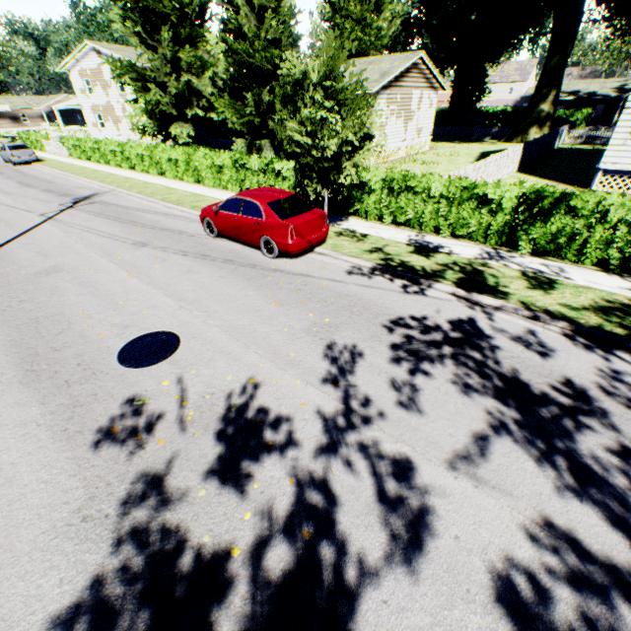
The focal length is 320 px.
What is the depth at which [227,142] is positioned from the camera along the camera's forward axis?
32.1 metres

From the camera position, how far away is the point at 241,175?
15.7 m

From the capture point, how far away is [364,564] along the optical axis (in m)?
3.17

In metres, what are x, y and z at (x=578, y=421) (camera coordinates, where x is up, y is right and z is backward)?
(-1.52, 3.76, -4.51)

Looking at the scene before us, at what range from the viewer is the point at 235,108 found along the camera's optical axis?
21812 millimetres

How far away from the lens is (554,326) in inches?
252

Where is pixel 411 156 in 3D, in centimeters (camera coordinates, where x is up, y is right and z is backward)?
(1339, 808, -2653)

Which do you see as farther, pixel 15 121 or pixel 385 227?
pixel 15 121

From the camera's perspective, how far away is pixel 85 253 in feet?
33.7

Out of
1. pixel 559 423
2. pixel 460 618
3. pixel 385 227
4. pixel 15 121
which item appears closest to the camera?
pixel 460 618

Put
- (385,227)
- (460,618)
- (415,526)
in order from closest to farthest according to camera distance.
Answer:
(460,618) → (415,526) → (385,227)

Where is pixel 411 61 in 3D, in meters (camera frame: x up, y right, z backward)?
(17.41, 6.59, -21.64)

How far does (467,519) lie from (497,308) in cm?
488

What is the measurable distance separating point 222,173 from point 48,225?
26.4 ft

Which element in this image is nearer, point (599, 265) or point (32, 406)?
point (32, 406)

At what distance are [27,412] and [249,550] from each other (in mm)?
4241

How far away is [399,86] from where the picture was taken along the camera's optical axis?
2261 cm

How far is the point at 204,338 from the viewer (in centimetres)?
634

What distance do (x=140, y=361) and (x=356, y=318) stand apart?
14.1ft

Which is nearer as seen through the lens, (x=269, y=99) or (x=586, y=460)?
(x=586, y=460)

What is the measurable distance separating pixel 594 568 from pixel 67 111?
101211 mm

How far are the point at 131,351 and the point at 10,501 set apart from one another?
275 cm

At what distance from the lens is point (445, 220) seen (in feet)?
36.3
